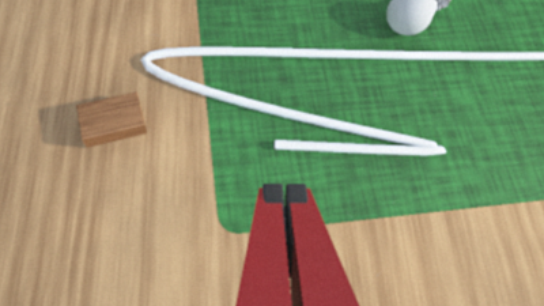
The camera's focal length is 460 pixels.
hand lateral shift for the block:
Left 90mm
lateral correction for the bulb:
Right
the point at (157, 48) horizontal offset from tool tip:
Left 72mm
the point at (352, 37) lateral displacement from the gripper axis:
Right 61mm
